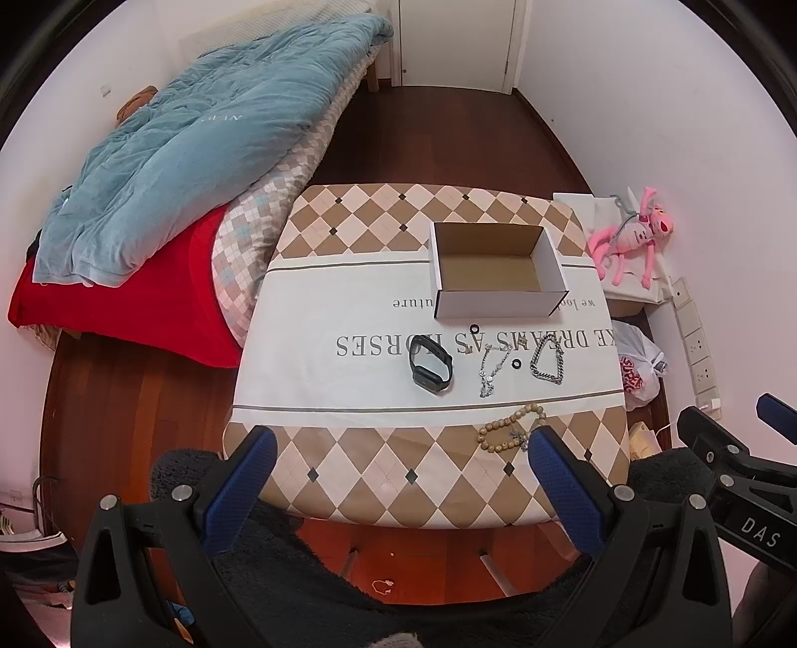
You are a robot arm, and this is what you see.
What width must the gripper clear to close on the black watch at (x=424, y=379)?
around 5.5 cm
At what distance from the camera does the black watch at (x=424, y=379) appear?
around 36.8 cm
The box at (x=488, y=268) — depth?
around 45.8 cm
